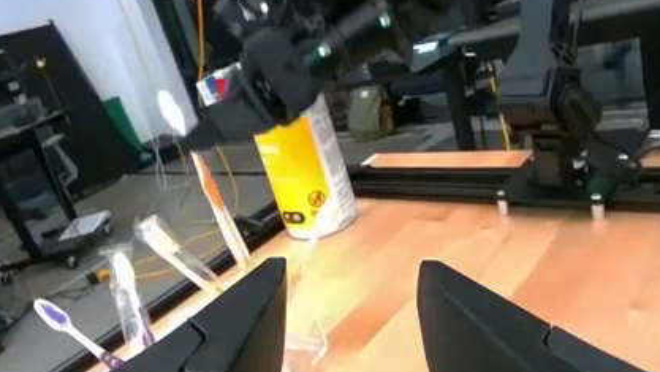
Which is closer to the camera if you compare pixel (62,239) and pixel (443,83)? Pixel (443,83)
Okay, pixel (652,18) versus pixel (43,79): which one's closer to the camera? Pixel (652,18)
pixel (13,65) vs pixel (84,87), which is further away Pixel (84,87)
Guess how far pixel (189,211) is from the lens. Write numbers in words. Twelve feet
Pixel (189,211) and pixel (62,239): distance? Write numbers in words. Three feet
